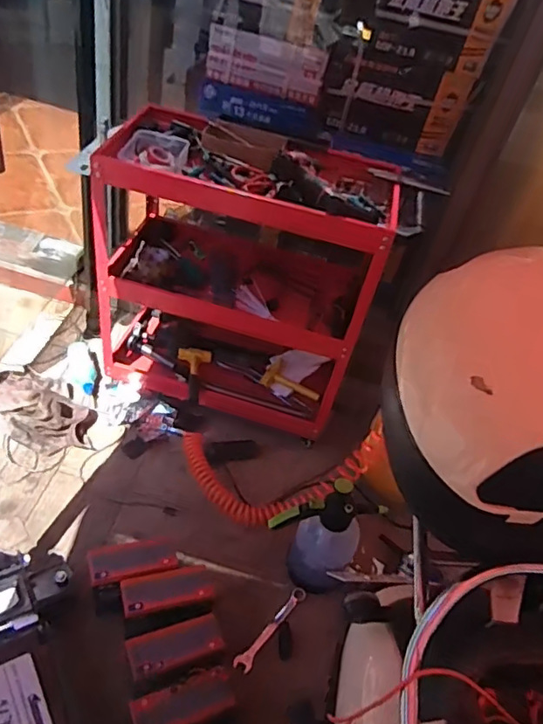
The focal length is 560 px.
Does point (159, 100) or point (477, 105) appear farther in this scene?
point (159, 100)

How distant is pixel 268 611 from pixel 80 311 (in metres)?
1.108

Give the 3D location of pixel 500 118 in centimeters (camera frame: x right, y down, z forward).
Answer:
(52.4, -55.3, 138.4)

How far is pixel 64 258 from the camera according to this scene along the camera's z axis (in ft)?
6.152

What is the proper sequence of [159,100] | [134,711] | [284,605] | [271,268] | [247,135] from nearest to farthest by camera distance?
[134,711] → [284,605] → [247,135] → [271,268] → [159,100]

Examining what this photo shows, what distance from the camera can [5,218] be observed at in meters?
1.952

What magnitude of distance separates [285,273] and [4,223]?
3.367ft

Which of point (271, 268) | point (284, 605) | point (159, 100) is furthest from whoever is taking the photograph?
point (159, 100)

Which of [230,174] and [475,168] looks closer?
[230,174]

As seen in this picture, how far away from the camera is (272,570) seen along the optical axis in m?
1.297

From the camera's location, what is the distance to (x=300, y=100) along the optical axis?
4.986 feet

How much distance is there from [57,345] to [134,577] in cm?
87.0

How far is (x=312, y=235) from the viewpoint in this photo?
1.220m

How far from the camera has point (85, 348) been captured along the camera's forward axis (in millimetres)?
1688

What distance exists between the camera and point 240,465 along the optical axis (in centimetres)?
147.2

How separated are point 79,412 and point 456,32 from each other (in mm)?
1285

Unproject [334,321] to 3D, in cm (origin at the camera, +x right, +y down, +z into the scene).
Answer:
(15.9, -9.7, 145.9)

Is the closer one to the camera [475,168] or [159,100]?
[475,168]

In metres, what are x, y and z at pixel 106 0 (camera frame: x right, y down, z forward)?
(-0.390, -0.842, 1.393)

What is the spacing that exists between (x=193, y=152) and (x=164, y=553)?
35.72 inches

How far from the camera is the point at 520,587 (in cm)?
65.2

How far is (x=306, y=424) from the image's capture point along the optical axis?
1571mm

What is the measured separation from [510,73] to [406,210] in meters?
0.359
